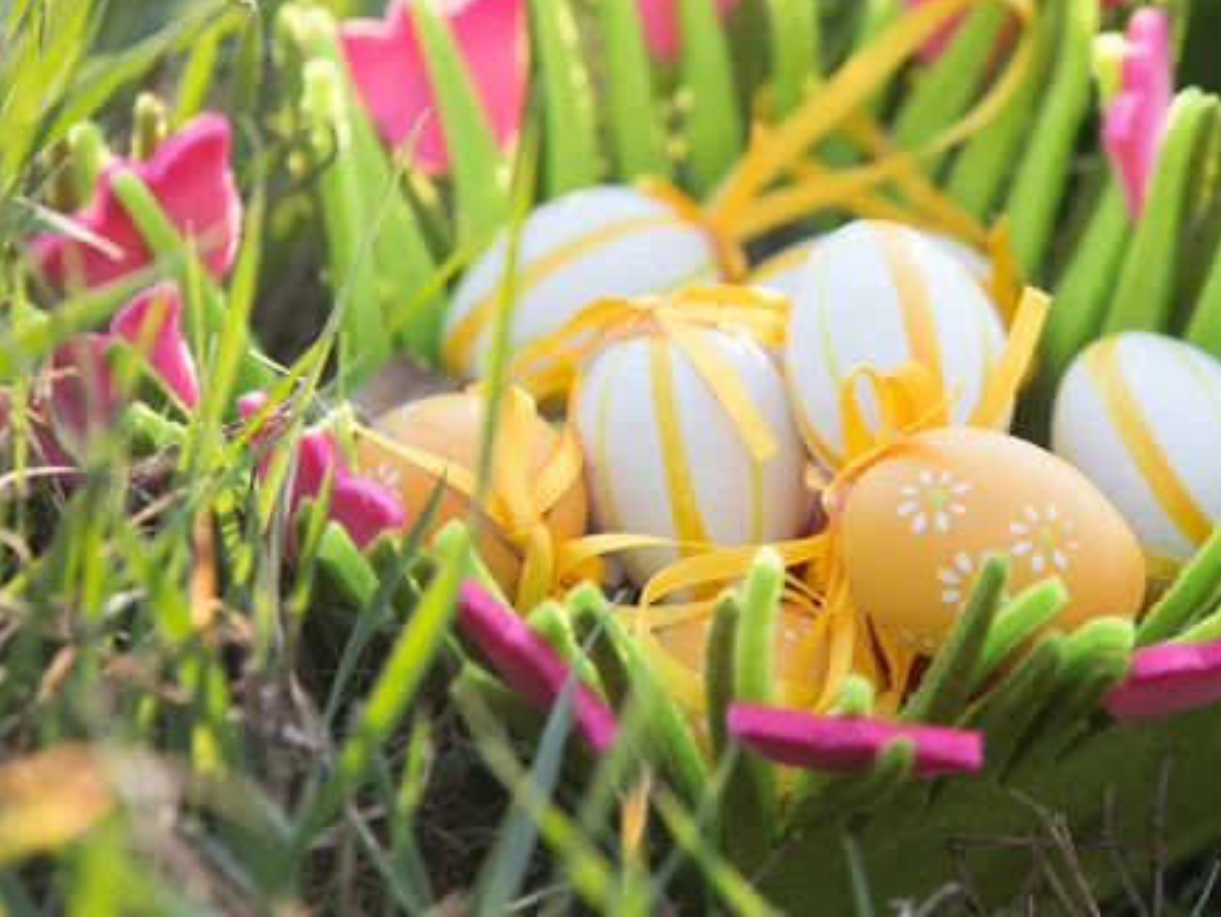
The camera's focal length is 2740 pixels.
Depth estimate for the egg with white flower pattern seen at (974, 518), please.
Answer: 50.0 centimeters
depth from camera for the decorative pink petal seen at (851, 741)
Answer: 45.8 centimeters
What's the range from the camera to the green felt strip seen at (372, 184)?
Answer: 61.7 centimeters
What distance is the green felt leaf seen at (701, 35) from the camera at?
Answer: 66.4 centimeters
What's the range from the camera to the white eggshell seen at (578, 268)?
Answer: 59.0 centimeters
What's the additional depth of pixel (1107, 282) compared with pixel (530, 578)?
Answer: 8.8 centimeters
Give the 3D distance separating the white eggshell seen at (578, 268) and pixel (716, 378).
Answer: 6.3 centimeters
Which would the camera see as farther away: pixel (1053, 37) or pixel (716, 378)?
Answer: Pixel (1053, 37)
